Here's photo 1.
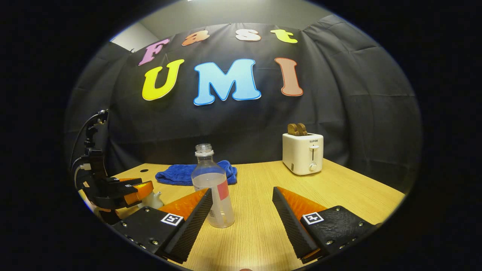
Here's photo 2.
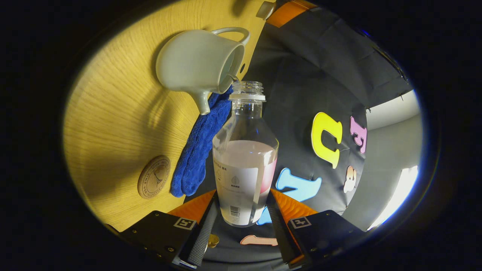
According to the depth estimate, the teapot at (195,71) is 81 millimeters from the camera.
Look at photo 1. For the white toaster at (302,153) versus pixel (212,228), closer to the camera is pixel (212,228).
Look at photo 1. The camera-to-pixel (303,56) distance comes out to 572 millimeters.
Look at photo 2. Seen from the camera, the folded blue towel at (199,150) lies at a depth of 310 millimeters.
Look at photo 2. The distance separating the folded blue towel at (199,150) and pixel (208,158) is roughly 209 millimeters.
